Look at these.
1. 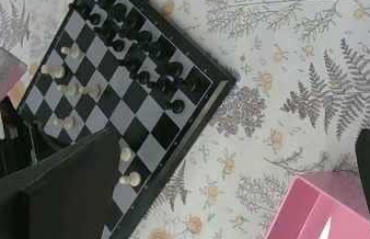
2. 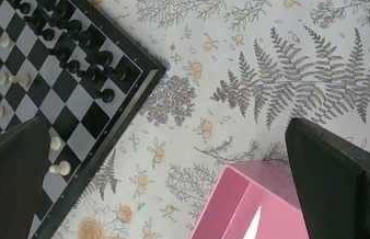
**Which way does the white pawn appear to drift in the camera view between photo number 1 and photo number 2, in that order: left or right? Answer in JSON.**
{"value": "left"}

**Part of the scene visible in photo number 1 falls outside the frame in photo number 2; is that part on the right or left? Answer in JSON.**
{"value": "left"}

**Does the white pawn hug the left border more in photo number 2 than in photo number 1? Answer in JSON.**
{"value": "yes"}

